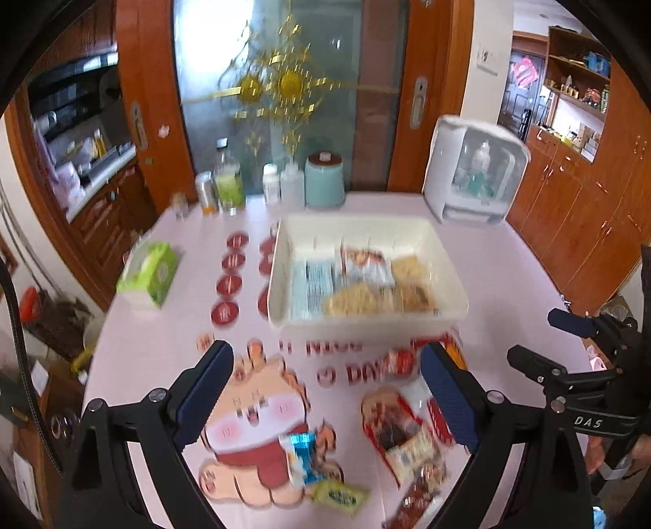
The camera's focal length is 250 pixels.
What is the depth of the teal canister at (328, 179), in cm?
63.1
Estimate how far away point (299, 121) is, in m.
0.58
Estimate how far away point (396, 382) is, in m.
0.35
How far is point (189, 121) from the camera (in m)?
0.52
